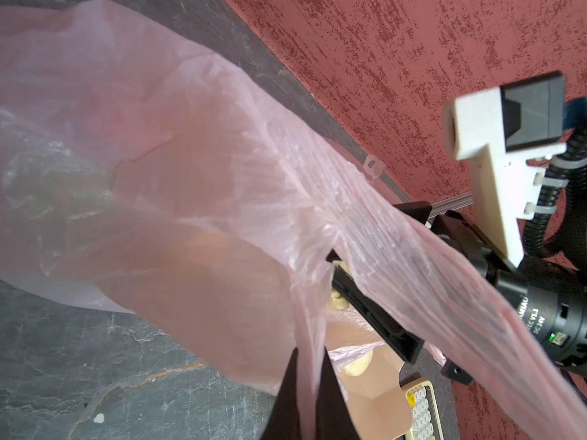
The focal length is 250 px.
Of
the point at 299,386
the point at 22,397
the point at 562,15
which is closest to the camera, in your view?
the point at 299,386

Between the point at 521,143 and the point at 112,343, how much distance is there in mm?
308

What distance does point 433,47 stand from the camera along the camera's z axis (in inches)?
18.71

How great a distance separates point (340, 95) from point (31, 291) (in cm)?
59.8

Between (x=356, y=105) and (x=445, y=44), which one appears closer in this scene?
(x=445, y=44)

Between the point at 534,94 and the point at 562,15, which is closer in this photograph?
the point at 534,94

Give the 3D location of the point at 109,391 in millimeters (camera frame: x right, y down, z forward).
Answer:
(-143, 126, 205)

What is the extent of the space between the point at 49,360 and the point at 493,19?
730mm

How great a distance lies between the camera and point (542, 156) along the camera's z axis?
0.117m

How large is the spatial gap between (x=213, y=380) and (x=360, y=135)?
625 millimetres

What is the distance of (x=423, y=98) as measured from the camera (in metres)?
0.566

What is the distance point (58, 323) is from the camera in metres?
0.198

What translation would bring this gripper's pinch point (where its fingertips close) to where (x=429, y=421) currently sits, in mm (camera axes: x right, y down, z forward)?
(260, 316, 372)

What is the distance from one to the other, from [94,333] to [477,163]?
11.59 inches

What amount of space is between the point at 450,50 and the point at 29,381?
2.338 ft

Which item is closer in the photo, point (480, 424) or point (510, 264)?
point (510, 264)

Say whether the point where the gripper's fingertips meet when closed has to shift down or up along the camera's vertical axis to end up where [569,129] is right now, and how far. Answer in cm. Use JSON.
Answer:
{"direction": "up", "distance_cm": 9.3}

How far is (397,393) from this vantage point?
1.246ft

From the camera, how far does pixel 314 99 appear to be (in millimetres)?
568

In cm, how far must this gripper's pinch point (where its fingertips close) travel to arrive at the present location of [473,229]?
13.1

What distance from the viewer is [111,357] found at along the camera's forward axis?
0.212 m

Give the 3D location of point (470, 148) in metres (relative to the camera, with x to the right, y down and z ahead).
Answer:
(0.093, -0.035, 0.123)

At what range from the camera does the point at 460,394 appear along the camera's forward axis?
0.668m

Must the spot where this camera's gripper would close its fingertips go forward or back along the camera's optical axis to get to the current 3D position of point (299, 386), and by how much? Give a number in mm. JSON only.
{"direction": "back", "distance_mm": 21}

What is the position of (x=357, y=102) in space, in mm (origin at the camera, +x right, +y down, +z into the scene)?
(160, -270, 599)

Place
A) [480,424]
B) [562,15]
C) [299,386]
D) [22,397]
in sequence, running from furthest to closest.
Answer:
[480,424]
[562,15]
[22,397]
[299,386]

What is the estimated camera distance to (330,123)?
586 mm
